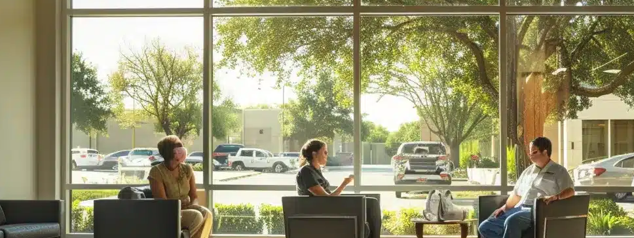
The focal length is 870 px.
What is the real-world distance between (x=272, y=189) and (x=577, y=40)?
351 cm

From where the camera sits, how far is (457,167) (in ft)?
29.0

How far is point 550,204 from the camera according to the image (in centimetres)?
692

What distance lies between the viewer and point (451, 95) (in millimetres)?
8891

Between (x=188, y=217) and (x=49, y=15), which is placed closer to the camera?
(x=188, y=217)

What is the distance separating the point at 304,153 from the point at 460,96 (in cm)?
188

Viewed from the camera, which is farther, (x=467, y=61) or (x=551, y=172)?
(x=467, y=61)

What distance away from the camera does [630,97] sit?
869 centimetres

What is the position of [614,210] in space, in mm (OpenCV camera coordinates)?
(3062, 939, 8716)

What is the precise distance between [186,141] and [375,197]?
2230 mm

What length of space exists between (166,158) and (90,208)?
1.98 meters

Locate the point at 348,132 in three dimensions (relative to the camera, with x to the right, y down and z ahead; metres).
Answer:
(0.33, 0.14, 9.06)

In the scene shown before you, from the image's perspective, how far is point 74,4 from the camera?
31.1 feet

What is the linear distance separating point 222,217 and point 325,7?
2431 mm

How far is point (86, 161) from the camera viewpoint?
31.2 feet

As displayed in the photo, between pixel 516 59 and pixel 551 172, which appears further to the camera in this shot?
pixel 516 59

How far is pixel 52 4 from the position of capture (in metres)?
9.38

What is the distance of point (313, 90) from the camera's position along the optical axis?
9.10 m

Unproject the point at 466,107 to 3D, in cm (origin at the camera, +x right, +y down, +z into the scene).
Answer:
(153, -12, 888)

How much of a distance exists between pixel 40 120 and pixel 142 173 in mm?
1190

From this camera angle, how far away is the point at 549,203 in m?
6.93
